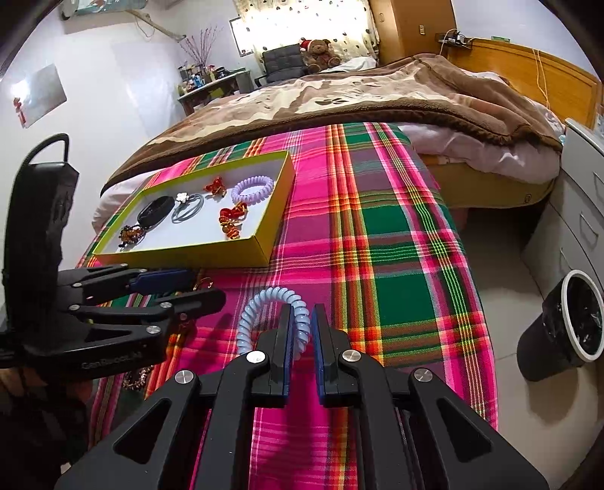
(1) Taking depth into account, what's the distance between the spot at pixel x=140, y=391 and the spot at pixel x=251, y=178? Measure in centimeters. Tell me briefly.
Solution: 26.3 centimeters or so.
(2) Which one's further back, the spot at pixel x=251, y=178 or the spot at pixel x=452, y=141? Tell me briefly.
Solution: Probably the spot at pixel x=452, y=141.
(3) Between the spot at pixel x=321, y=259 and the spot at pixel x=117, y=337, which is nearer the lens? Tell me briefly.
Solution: The spot at pixel x=117, y=337, by the look of it.
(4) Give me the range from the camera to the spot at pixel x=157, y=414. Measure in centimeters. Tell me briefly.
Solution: 4.8 centimeters, roughly.
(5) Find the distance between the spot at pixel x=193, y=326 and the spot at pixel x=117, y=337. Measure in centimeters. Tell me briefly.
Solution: 9.0 centimeters or so.
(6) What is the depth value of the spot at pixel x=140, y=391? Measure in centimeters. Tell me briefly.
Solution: 13.0 centimeters or so.
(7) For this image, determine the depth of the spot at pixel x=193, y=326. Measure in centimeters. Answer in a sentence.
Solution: Its depth is about 16.4 centimeters.
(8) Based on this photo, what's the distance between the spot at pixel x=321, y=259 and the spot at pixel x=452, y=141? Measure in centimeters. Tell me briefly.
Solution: Estimated: 48.9 centimeters.
